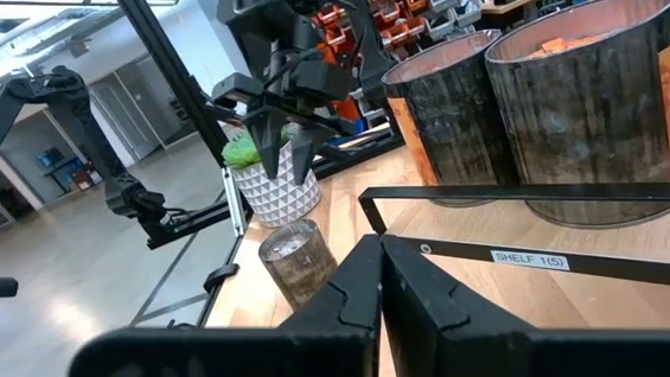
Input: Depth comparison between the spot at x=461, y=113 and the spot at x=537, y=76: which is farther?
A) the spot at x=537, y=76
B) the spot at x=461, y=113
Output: B
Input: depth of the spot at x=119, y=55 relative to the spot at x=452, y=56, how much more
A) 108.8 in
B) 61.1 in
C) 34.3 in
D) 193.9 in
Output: D
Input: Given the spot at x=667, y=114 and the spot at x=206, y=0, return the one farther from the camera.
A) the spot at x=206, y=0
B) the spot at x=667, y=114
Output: A
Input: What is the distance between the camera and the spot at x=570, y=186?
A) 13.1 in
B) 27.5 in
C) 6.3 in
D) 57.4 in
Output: C
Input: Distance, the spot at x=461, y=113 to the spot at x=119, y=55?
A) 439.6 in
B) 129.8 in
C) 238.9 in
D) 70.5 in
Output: C
